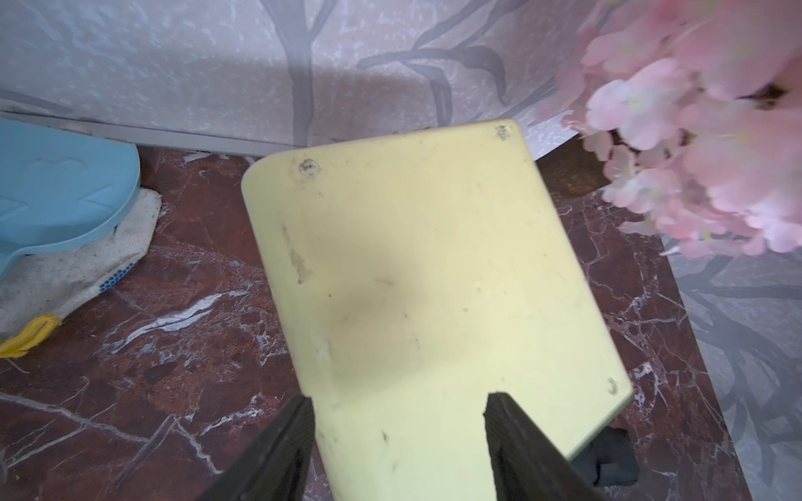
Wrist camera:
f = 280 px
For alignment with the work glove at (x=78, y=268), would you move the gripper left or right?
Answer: left
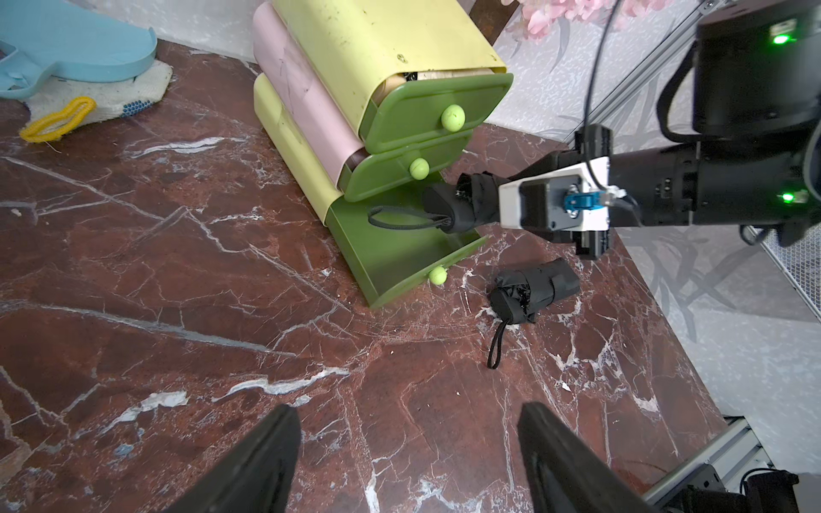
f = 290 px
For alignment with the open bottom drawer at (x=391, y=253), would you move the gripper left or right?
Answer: left
